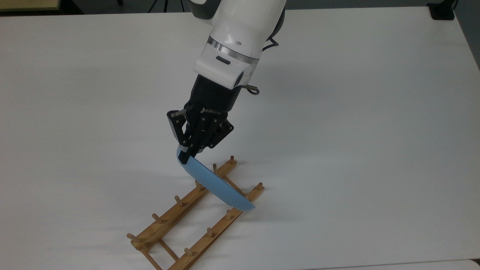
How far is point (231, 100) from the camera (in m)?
0.540
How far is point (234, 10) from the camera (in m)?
0.475
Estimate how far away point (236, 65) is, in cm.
47.1
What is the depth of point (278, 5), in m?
0.479
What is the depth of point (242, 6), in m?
0.470
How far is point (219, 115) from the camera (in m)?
0.577
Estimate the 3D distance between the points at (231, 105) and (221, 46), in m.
0.099
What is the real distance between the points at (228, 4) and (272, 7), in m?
0.063
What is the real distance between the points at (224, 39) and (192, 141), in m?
0.183
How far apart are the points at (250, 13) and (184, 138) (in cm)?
22.7
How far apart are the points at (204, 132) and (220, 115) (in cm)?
4.2
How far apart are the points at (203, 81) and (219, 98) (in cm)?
3.7
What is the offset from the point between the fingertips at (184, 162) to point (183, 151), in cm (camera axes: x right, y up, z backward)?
0.2, 2.1, 2.1
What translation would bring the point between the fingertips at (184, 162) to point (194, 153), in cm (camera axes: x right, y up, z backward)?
2.0, 1.8, 1.5
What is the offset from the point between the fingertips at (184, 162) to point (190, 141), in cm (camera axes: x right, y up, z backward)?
1.5, 3.9, 3.4
